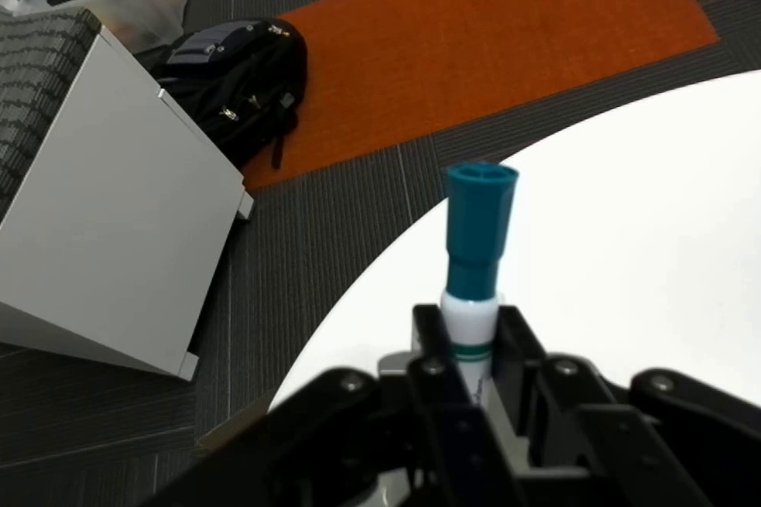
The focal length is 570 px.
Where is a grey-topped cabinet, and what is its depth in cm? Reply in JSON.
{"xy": [108, 201], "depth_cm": 93.4}
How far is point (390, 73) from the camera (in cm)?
135.8
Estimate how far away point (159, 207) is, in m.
1.039
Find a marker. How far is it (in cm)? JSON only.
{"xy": [479, 224], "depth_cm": 14.6}
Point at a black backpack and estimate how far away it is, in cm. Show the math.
Position in the image: (232, 86)
Endpoints: (202, 29), (294, 128)
Span in the image = sqrt((294 - 202)^2 + (128 - 29)^2) = 135 px
Physical span ≈ 32.9 cm
Distance = focal length * physical span / span in the image = 570 * 32.9 / 135 = 138.9 cm
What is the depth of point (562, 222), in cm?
30.4
